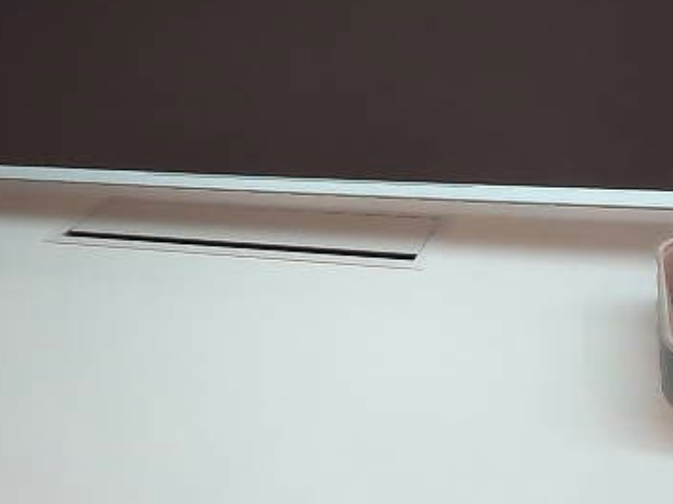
**I'd like the distance from the camera to pixel (x=457, y=173). Use a full sentence.**
From the viewpoint of this photo, pixel (x=457, y=173) is 825 millimetres away.

**I'd like the distance from the camera to pixel (x=203, y=226). Use a full sentence.**
From the viewpoint of this photo, pixel (x=203, y=226) is 867 millimetres away.

**I'd like the distance from the camera to pixel (x=224, y=190). Use a full sentence.**
From the viewpoint of this photo, pixel (x=224, y=190) is 952 millimetres away.

**I'd like the distance from the camera to pixel (x=78, y=472). Use a full sentence.**
From the viewpoint of this photo, pixel (x=78, y=472) is 527 millimetres away.

**I'd like the distance from the camera to pixel (x=596, y=357). Use a full sentence.**
From the viewpoint of this photo, pixel (x=596, y=357) is 576 millimetres away.

